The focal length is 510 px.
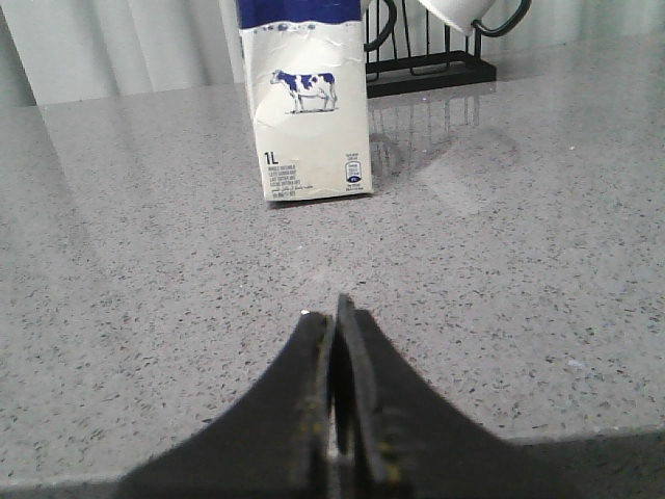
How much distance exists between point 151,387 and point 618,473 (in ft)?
0.559

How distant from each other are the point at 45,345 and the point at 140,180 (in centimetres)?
21.0

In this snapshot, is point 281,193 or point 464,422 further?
point 281,193

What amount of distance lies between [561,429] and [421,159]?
0.255m

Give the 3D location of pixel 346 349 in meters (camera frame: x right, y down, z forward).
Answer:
(0.003, 0.024, 0.100)

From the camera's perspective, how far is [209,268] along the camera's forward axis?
28.5 cm

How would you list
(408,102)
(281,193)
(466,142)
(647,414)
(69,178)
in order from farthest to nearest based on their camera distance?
(408,102), (69,178), (466,142), (281,193), (647,414)

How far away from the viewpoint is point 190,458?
6.1 centimetres

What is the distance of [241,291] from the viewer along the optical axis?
10.26 inches

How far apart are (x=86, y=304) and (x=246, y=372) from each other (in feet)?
0.368

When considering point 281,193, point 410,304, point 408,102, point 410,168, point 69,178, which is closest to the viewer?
point 410,304

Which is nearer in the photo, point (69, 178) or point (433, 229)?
point (433, 229)

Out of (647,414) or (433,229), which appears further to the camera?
(433,229)

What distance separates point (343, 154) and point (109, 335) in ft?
0.560

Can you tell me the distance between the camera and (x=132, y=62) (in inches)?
29.01

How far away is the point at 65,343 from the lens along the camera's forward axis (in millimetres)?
240

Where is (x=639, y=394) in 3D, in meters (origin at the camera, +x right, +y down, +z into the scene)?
(0.105, 0.057, 0.176)

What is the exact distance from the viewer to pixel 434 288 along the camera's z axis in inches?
9.59

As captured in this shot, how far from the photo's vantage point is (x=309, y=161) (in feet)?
1.072

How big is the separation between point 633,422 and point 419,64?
571mm

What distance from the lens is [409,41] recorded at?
69.7 centimetres

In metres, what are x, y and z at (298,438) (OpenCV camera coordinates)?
(-0.004, 0.027, 0.066)

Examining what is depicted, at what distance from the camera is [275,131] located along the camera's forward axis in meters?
0.317
